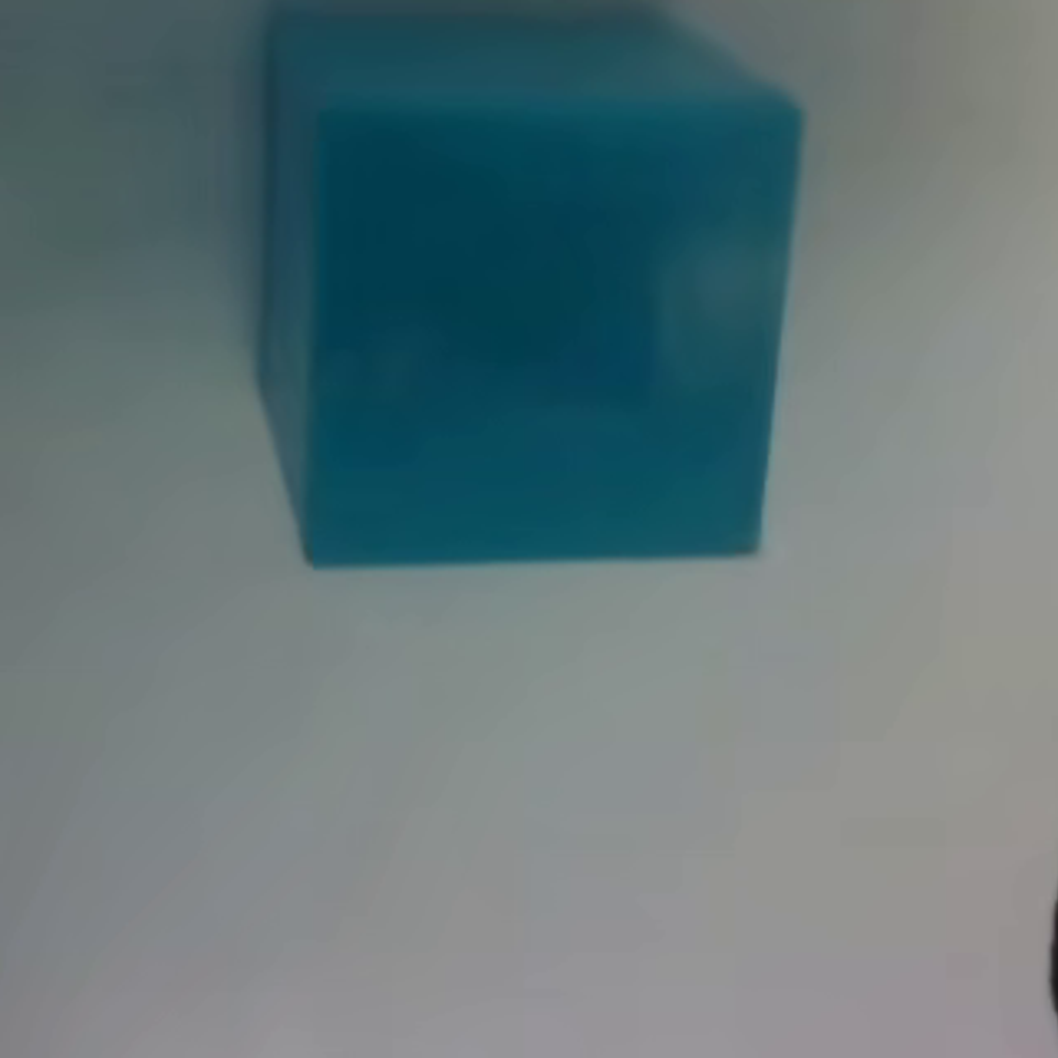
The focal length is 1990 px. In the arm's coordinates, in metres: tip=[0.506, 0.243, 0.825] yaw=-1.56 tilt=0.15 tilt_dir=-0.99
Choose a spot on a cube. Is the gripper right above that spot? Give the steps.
Cube: at (532, 285)
Where the gripper would land: (306, 486)
Offset right in the picture ≈ 0.018 m
Offset up in the picture ≈ 0.016 m
Picture right, in the arm's axes = (cos(yaw), sin(yaw)) = (cos(-1.56), sin(-1.56)) = (0.011, -1.000)
Picture up, in the arm's axes = (-sin(yaw), cos(yaw)) = (1.000, 0.011)
Move = offset right · picture right + offset up · picture up = 0.018 · (0.011, -1.000) + 0.016 · (1.000, 0.011) = (0.016, -0.018) m
Target = tip + move = (0.506, 0.243) + (0.016, -0.018) = (0.522, 0.225) m
Distance to move = √(0.016² + (-0.018)²) = 0.024 m
Lined up (within 0.02 m)? 0.024 ≥ 0.02, so no
